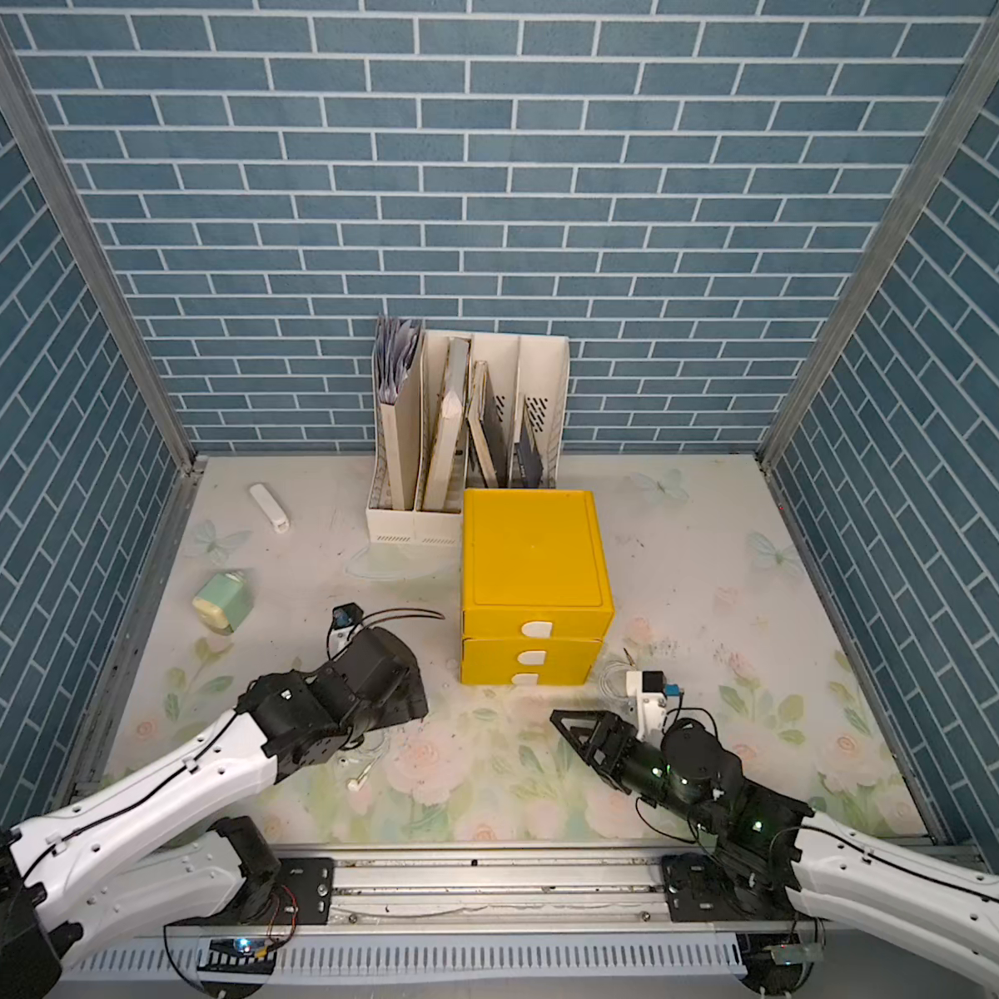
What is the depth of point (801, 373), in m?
1.125
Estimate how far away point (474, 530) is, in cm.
83.5
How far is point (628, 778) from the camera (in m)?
0.714
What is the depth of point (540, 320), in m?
1.036
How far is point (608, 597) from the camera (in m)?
0.768
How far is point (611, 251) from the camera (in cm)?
95.4
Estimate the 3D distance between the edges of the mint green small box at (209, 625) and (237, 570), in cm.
9.3
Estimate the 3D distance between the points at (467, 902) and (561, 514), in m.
0.502
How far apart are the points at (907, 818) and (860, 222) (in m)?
0.848
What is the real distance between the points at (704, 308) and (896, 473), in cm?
38.9
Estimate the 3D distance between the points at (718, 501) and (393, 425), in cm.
68.0
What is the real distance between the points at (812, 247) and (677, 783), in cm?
82.1
